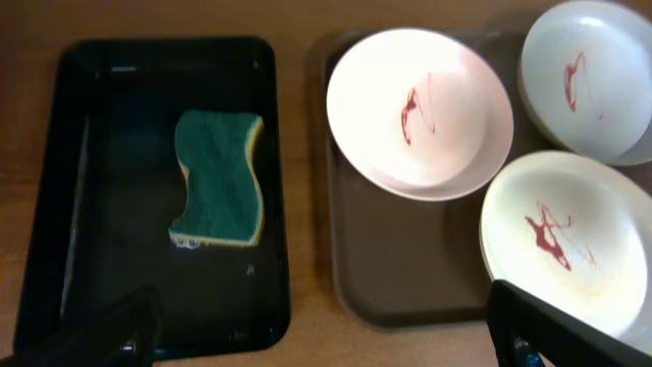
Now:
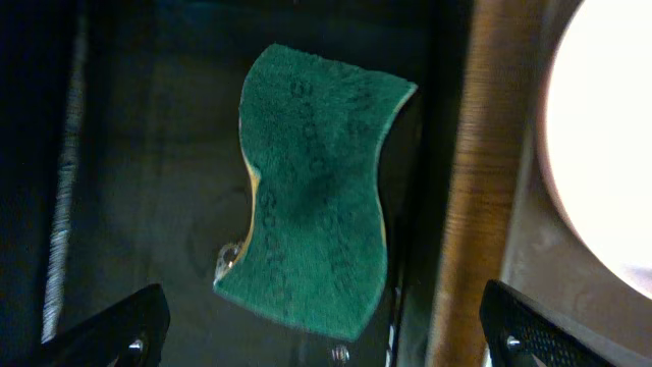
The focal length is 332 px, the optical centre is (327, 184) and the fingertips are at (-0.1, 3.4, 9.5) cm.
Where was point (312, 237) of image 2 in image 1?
[219, 194]
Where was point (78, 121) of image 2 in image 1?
[84, 170]
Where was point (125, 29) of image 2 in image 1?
[111, 121]
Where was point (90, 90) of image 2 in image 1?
[90, 154]
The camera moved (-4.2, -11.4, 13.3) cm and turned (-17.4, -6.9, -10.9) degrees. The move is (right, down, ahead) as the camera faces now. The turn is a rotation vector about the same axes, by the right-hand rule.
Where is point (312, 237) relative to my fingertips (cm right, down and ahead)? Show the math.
In image 1: (219, 194)
Lens distortion: small
Corrected for the turn = (219, 194) rotated by (17.4, 6.9, 10.9) degrees = (268, 75)
Parallax in y = 75 - 237 = -162 px
Pixels from centre = 75 - 184 = -109 px
Depth = (focal length * move down - pixels from centre * move ahead) / parallax = (332 * (-11.4) - (-109) * 13.3) / (-162) = (-3784.8 - (-1449.7)) / (-162) = -2335.1 / (-162) = 14.4 cm
Right of the camera = (x - centre x) * depth / focal length = (312 - 327) * 14.4 / 332 = -0.7 cm
Down from the camera = (y - centre y) * depth / focal length = (237 - 184) * 14.4 / 332 = 2.3 cm
Offset = (right, down, depth) - fingertips = (-0.7, 2.3, 14.4) - (-0.1, 3.4, 9.5) = (-0.6, -1.1, 4.9) cm
Between the fingers? no
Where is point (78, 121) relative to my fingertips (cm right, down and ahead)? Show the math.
In image 1: (84, 170)
Lens distortion: small
Corrected for the turn = (84, 170) rotated by (17.4, 6.9, 10.9) degrees = (141, 27)
Parallax in y = 27 - 121 = -94 px
Pixels from centre = 27 - 184 = -157 px
Depth = (focal length * move down - pixels from centre * move ahead) / parallax = (332 * (-11.4) - (-157) * 13.3) / (-94) = (-3784.8 - (-2088.1)) / (-94) = -1696.7 / (-94) = 18.1 cm
Right of the camera: about -13.8 cm
Down from the camera: about -3.4 cm
Offset = (right, down, depth) - fingertips = (-13.8, -3.4, 18.1) - (-0.1, 3.4, 9.5) = (-13.7, -6.8, 8.6) cm
Between the fingers? no
